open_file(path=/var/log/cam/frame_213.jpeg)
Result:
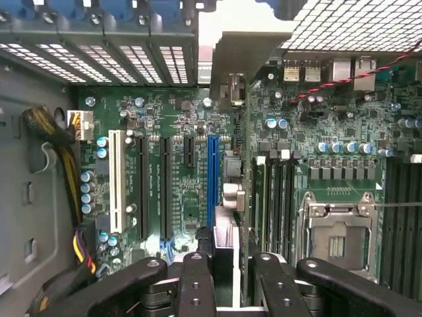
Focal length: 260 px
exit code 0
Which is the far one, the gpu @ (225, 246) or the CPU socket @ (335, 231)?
the CPU socket
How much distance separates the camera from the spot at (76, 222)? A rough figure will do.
220 mm
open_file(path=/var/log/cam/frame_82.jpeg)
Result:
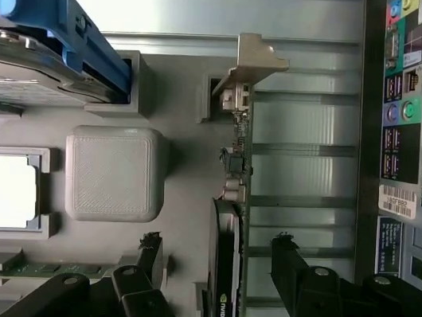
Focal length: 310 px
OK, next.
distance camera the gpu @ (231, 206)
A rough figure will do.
167 mm
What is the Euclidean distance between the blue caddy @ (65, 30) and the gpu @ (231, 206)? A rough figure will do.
113 mm
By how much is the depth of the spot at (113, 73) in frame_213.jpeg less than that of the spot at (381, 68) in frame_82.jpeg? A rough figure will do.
41 mm
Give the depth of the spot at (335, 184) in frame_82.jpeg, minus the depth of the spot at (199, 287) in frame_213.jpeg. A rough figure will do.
156 mm
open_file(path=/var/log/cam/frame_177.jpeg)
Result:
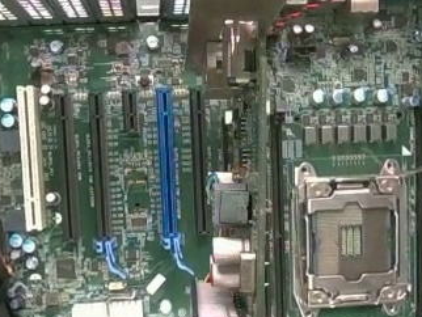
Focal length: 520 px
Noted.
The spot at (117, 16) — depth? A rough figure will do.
302 mm
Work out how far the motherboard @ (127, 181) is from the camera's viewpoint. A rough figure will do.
316 mm
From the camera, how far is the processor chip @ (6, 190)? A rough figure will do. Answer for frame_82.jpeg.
209 mm
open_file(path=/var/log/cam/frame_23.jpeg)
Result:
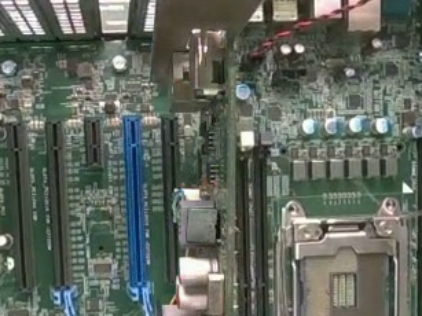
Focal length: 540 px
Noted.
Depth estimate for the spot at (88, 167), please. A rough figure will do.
285 mm
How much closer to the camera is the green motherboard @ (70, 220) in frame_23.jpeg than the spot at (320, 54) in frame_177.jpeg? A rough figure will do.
46 mm
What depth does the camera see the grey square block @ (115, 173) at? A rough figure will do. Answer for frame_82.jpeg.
90 mm
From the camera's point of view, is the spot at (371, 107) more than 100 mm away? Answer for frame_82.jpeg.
yes
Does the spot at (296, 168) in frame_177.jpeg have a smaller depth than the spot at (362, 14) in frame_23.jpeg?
no
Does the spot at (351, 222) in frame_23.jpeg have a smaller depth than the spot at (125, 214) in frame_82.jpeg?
no
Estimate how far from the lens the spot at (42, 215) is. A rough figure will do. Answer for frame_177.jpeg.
300 mm
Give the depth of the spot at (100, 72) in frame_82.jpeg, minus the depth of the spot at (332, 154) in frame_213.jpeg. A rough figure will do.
-94 mm
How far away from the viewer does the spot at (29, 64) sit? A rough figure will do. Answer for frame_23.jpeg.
282 mm
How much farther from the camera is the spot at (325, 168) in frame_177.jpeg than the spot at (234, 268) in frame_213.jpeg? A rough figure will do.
213 mm
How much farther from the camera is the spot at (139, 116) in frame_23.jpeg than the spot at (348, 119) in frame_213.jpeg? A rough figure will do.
59 mm
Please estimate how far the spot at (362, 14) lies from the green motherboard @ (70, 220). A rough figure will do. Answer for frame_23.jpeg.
181 mm
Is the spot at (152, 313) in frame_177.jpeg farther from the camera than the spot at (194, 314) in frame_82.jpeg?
yes
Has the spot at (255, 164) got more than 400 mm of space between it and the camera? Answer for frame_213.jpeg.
no
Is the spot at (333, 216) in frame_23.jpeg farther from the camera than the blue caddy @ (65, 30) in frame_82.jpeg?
yes
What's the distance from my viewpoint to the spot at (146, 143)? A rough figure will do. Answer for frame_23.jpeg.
290 mm
